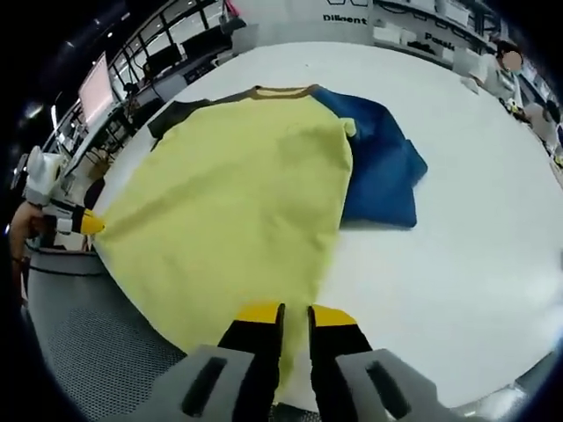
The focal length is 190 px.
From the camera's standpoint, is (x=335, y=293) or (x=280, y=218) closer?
(x=335, y=293)

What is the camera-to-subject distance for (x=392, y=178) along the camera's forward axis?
0.469ft

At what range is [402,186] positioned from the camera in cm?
14.2

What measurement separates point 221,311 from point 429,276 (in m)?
0.174

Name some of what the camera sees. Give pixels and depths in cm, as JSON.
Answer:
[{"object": "shirt", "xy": [237, 202], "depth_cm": 17.2}, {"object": "blue sleeve", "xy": [383, 158], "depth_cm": 14.7}]

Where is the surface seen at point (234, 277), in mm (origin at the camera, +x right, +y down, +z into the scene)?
(-47, 47, 141)

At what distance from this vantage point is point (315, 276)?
0.432ft

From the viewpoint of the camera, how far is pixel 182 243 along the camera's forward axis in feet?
0.535

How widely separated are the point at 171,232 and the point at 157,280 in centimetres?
5.5

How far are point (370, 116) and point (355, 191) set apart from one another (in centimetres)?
13.4

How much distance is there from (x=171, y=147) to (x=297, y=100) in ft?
0.725

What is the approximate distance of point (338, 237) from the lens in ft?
0.484

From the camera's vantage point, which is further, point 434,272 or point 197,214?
point 197,214

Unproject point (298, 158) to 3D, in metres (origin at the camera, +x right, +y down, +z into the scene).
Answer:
(0.006, -0.056, 0.164)

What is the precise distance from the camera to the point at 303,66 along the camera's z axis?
0.369 m

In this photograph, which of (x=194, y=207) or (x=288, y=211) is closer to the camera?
(x=288, y=211)

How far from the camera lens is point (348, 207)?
0.141m

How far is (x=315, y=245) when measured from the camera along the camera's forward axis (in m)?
0.140
